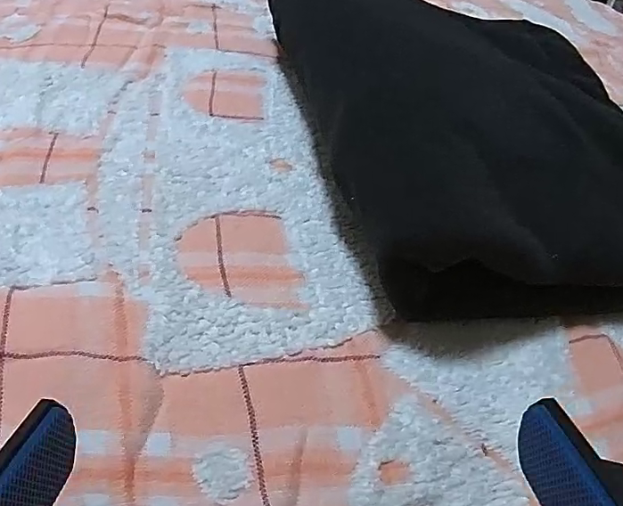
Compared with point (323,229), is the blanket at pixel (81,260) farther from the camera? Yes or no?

no

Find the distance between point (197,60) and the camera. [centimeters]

approx. 31.3 cm

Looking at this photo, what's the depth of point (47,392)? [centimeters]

approx. 15.0 cm

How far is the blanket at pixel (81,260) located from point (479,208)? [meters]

approx. 0.142 m

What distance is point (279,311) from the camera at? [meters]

approx. 0.189 m

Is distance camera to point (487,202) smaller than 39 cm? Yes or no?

yes

